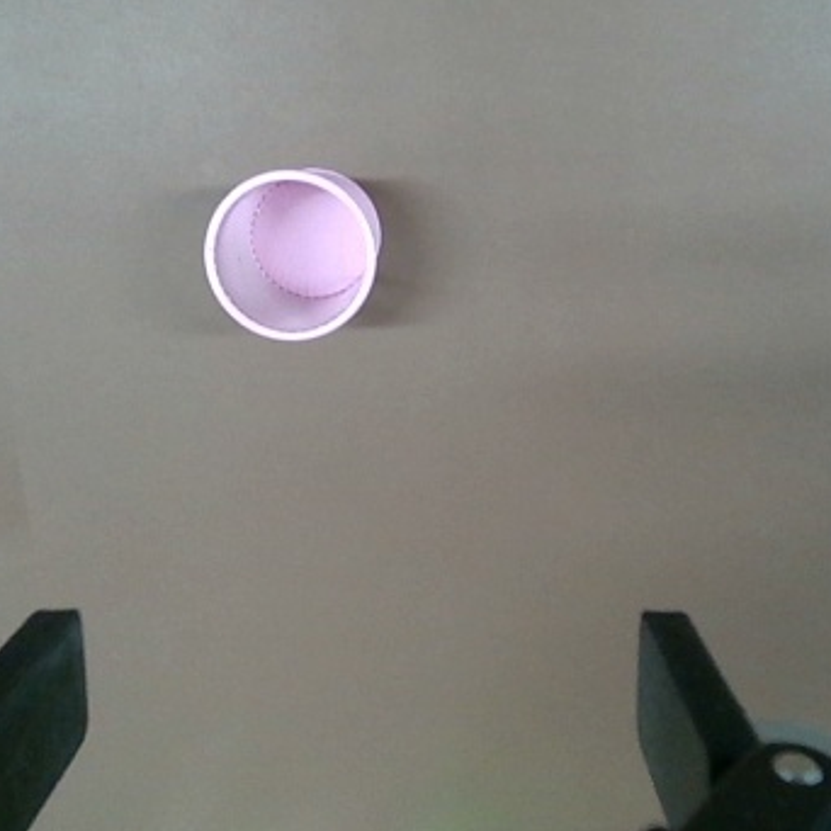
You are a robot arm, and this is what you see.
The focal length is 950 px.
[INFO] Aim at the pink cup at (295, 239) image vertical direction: up
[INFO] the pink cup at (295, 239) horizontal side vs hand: left
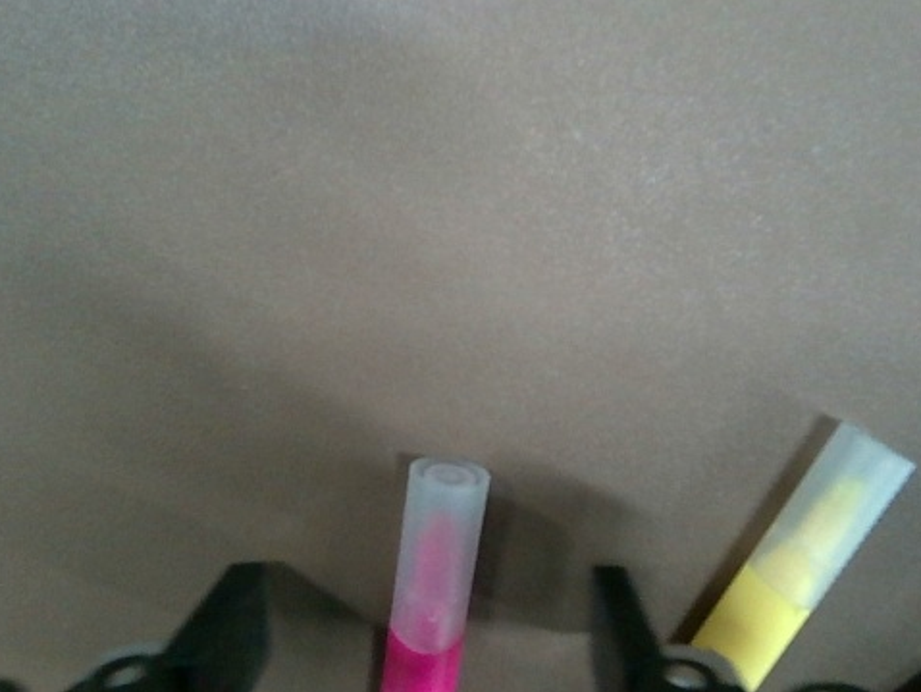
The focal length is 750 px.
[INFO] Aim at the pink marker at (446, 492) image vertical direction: up
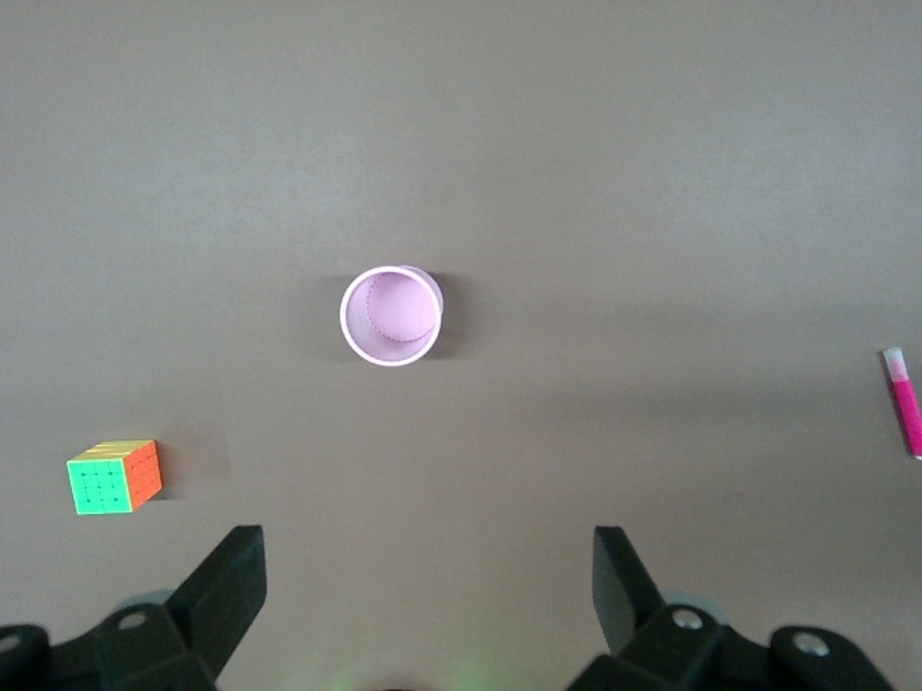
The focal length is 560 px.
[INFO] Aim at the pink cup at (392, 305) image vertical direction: up
